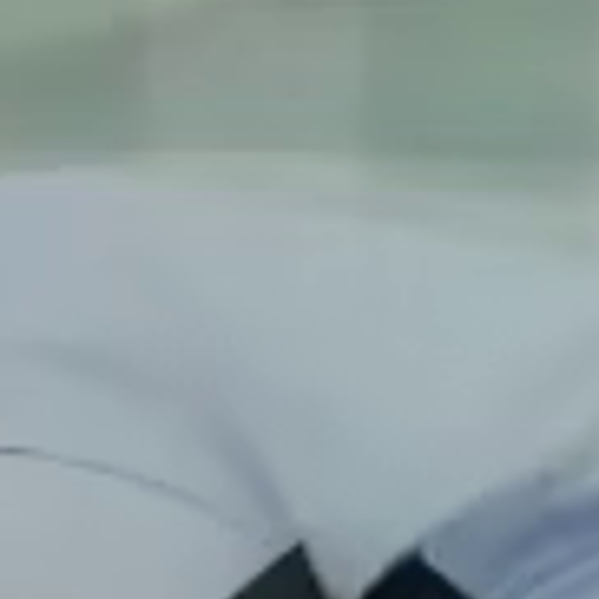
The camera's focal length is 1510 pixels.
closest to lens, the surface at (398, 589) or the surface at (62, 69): the surface at (398, 589)
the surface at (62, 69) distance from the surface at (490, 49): 7.8 cm
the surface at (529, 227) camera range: 25.9 cm
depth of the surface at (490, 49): 25.6 cm
